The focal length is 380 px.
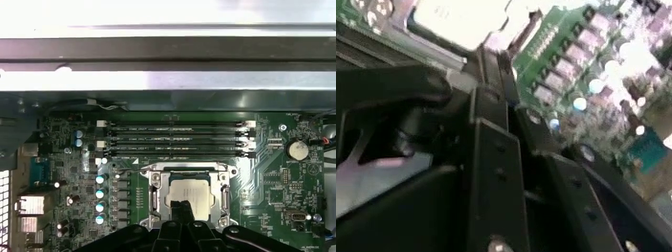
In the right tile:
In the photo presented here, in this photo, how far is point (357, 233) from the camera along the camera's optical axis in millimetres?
62

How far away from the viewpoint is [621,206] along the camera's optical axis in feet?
0.35

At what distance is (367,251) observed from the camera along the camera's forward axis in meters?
0.06

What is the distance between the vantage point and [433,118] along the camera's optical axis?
10.9 centimetres

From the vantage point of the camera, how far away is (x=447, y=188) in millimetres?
83

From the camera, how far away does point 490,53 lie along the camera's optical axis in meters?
0.16

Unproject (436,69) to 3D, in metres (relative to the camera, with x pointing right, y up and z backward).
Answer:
(-0.021, 0.017, -0.115)

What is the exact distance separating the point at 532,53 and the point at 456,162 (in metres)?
0.13

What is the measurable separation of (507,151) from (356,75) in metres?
0.04

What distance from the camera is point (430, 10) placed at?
0.19 m

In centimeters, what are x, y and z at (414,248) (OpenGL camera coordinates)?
(-1.6, -2.1, -6.6)

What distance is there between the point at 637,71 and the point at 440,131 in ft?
0.52

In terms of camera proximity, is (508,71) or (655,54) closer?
(508,71)

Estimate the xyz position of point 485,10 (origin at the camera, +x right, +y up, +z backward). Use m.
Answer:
(-0.010, 0.059, -0.190)

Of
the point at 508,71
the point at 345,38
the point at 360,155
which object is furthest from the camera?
the point at 345,38

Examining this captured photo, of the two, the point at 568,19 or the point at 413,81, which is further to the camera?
the point at 568,19

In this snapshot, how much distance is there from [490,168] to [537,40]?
0.467ft

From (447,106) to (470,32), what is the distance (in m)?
0.09

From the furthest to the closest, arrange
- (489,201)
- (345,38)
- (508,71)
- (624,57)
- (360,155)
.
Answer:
(624,57) > (345,38) > (508,71) > (360,155) > (489,201)

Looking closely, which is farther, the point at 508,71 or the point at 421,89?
the point at 508,71

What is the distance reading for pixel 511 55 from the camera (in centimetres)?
21.3

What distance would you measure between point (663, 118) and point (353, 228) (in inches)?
8.45

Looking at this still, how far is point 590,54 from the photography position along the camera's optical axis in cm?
22.0
